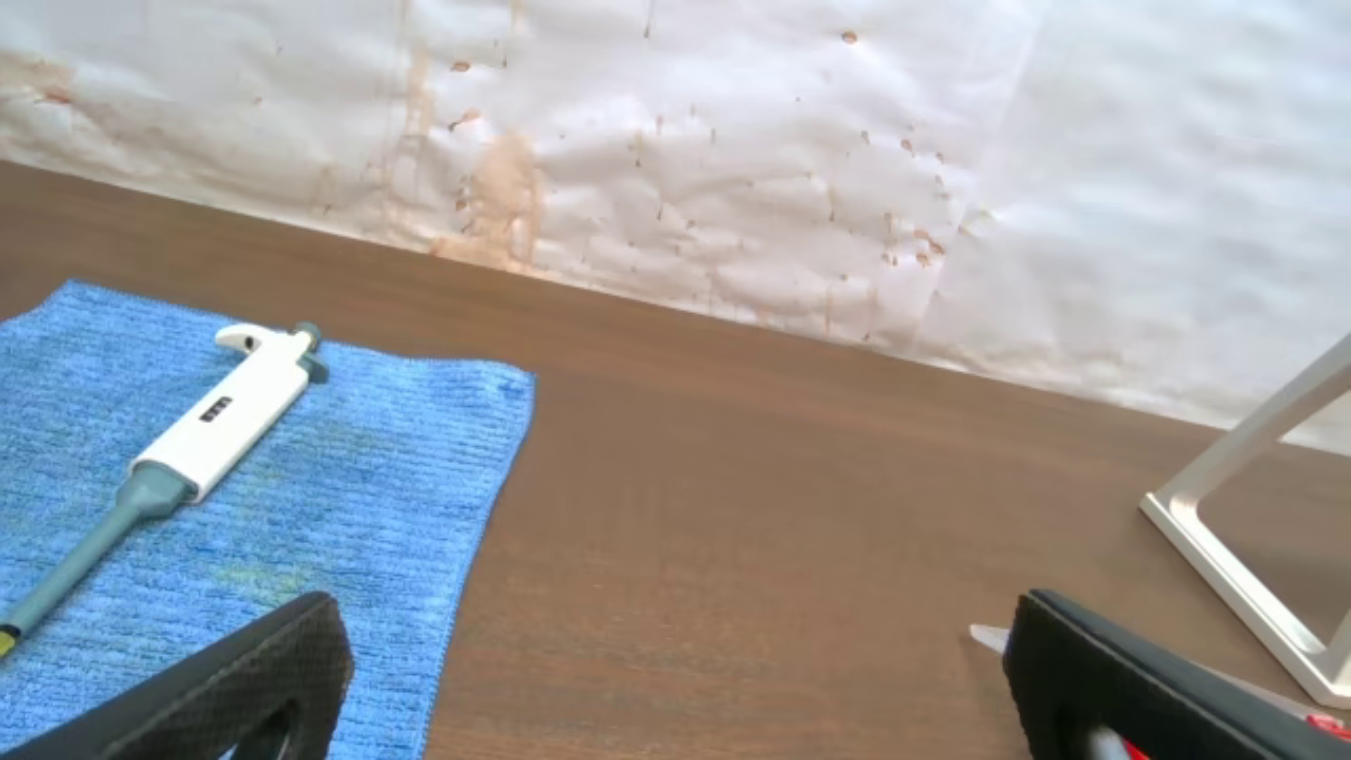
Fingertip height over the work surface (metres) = 0.169
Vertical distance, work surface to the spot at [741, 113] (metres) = 0.167
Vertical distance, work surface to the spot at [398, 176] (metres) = 0.056
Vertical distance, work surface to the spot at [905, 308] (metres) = 0.044
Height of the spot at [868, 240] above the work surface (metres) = 0.095
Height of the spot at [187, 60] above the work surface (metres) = 0.107
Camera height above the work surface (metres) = 0.247
